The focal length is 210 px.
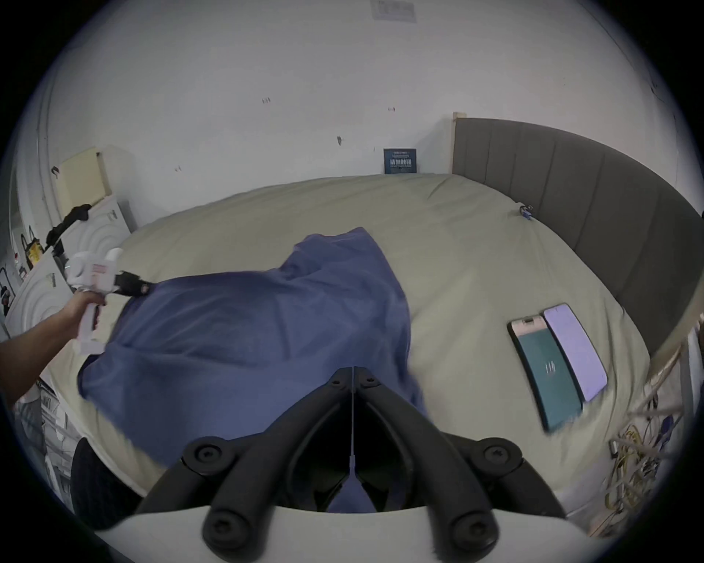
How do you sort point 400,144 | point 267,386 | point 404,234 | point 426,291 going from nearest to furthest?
point 267,386, point 426,291, point 404,234, point 400,144

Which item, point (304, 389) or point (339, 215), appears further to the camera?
point (339, 215)

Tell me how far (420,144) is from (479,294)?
3.210 feet

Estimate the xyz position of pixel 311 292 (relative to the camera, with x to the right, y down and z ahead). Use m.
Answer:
(-0.060, 0.016, 0.299)

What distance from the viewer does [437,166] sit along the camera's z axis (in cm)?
97.9

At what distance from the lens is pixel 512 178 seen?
1.601 feet

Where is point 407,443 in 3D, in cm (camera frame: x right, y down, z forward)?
(1.7, 5.0, 5.0)

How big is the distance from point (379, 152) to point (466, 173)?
1.471ft

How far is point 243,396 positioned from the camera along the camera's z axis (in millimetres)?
195

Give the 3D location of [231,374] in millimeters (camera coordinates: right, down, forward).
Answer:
(-150, 115, 215)

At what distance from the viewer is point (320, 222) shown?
0.50 m

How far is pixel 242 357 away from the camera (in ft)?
0.77

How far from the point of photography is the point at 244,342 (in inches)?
9.82

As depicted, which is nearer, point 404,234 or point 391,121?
point 404,234

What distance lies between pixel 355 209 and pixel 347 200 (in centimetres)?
8.7

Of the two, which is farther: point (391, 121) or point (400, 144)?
point (400, 144)

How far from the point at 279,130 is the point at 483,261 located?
3.459 ft

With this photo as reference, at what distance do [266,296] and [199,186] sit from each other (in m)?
1.15

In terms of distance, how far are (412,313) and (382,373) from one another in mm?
98

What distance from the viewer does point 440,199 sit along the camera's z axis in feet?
1.80

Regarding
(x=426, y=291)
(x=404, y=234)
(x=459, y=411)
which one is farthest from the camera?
(x=404, y=234)

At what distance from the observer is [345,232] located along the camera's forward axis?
1.462ft

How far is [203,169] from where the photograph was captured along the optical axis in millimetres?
873
